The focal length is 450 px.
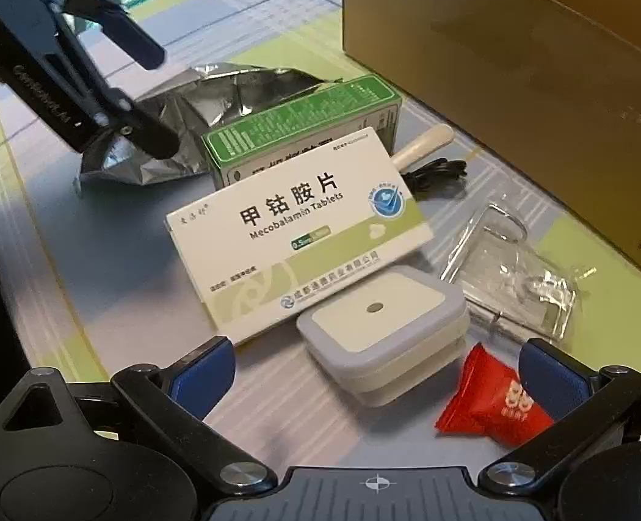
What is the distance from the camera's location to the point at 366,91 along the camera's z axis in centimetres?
25.3

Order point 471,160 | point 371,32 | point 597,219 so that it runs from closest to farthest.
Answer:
point 597,219
point 471,160
point 371,32

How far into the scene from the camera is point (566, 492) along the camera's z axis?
0.163ft

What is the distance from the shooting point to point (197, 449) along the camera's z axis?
67mm

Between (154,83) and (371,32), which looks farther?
(154,83)

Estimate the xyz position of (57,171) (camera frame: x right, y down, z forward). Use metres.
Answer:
(-0.204, -0.064, 0.305)

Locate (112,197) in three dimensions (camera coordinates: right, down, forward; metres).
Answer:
(-0.143, -0.040, 0.288)

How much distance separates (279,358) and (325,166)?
100mm

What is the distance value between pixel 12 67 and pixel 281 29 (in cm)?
30.0

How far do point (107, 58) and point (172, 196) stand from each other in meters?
0.21

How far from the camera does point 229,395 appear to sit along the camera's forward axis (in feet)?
0.72

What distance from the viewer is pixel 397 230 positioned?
0.754ft

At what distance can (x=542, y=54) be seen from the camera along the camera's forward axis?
215mm

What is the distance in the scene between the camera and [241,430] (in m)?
0.21

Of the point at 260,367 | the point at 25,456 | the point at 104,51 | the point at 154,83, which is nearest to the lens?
the point at 25,456

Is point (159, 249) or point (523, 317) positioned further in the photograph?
point (159, 249)

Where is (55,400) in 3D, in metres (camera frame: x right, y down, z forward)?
(-0.050, 0.027, 0.073)

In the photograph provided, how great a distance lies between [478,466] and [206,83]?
25.5 centimetres

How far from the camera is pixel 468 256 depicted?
0.25 m

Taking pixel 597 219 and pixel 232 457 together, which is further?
pixel 597 219

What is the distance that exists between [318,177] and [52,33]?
5.88 inches

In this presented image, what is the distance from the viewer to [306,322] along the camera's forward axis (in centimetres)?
21.2

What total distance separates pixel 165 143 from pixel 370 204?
111 millimetres
